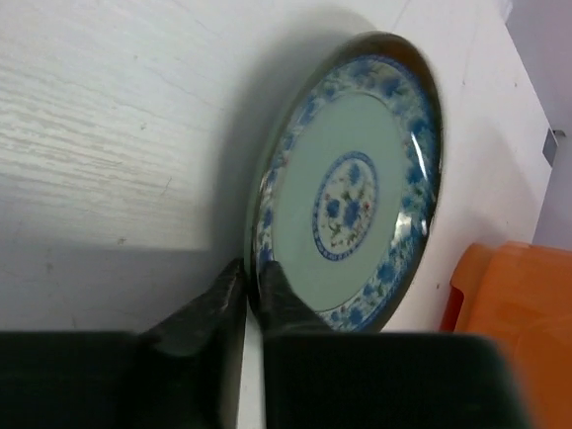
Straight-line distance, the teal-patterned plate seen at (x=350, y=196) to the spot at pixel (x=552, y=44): 36.8 cm.
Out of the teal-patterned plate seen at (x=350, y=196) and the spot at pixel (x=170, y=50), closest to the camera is the spot at pixel (x=170, y=50).
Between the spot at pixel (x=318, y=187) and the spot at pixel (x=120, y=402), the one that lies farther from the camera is the spot at pixel (x=318, y=187).
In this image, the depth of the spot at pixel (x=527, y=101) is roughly 42.3 cm.
